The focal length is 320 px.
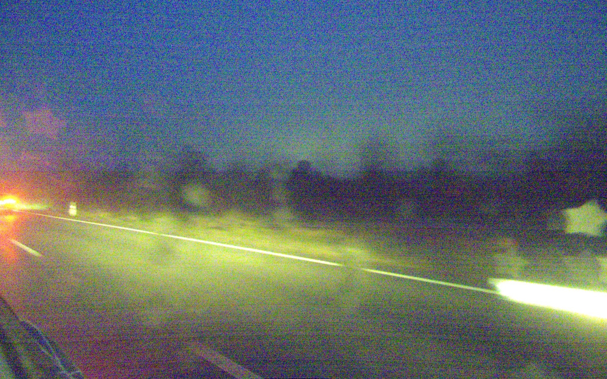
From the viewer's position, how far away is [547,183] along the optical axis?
9.71 metres

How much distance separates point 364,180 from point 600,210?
6902 millimetres

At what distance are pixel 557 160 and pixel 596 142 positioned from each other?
204 cm

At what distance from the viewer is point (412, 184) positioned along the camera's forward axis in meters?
11.7

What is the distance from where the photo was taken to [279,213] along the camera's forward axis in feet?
46.2

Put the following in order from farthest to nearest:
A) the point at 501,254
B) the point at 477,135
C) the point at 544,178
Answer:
the point at 477,135 > the point at 544,178 > the point at 501,254

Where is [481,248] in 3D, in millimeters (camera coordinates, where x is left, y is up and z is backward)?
(-4443, -1408, -7657)

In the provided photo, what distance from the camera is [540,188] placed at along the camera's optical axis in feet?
34.2

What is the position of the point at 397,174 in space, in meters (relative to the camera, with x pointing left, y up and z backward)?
(-3.96, 0.54, -12.64)

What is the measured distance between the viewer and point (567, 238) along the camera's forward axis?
7.39m

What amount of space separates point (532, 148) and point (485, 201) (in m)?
3.03

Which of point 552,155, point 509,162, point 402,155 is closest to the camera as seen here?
point 552,155

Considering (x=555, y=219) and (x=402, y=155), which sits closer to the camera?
(x=555, y=219)

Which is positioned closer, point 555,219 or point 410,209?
point 555,219

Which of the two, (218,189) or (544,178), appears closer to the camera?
(544,178)

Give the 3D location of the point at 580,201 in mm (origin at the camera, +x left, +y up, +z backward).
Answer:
(-7331, -337, -8204)

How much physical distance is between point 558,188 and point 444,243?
163 inches

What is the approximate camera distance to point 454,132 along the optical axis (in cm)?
1186

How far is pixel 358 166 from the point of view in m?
13.8

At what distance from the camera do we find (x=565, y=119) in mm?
9796

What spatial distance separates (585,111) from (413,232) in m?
6.09

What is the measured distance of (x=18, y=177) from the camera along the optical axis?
50.6 m

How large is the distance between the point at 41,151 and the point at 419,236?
8.66m
